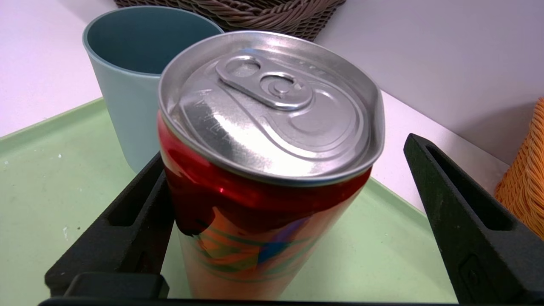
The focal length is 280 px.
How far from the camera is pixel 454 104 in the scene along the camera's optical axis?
0.32 metres

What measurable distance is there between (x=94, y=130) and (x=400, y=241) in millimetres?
267

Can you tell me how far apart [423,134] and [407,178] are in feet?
0.28

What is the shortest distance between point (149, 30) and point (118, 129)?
2.47 inches

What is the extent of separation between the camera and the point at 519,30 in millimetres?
255

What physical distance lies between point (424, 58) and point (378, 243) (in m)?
0.23

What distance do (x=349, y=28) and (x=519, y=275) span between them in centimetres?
34.8

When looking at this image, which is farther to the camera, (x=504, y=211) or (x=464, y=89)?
(x=464, y=89)

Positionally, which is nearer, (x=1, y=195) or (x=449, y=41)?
(x=1, y=195)

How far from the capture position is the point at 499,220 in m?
0.08

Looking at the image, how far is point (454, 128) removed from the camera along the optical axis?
0.34m

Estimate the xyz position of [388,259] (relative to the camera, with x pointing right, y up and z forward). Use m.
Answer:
(0.086, -0.079, 0.207)

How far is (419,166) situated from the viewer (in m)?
0.10

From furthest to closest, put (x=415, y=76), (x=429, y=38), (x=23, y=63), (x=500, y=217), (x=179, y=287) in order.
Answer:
1. (x=415, y=76)
2. (x=429, y=38)
3. (x=23, y=63)
4. (x=179, y=287)
5. (x=500, y=217)

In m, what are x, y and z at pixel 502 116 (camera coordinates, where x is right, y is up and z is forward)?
(0.249, 0.042, 0.298)

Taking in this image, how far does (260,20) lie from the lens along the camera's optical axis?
0.20 meters

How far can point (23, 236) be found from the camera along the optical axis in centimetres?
16.7

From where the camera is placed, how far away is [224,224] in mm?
70

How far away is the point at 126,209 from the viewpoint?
80 millimetres

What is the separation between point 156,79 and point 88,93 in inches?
7.19

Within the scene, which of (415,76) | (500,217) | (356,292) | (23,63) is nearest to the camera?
(500,217)

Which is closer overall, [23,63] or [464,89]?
[23,63]

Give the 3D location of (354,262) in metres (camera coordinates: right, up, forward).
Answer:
(0.058, -0.079, 0.199)
